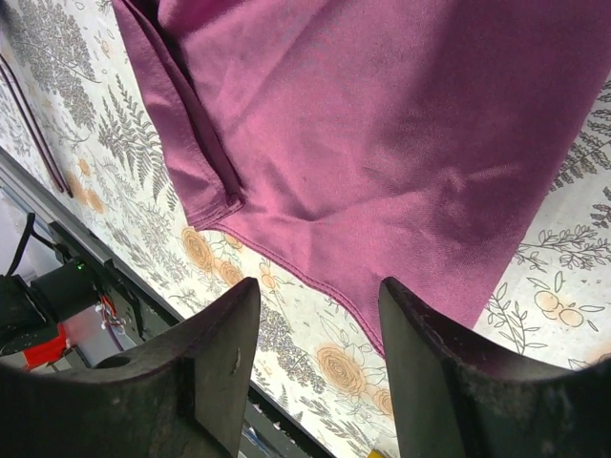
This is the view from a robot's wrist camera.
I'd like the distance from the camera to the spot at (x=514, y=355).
~3.0 inches
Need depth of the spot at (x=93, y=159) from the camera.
~15.5 inches
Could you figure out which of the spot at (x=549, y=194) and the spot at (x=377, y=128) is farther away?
the spot at (x=377, y=128)
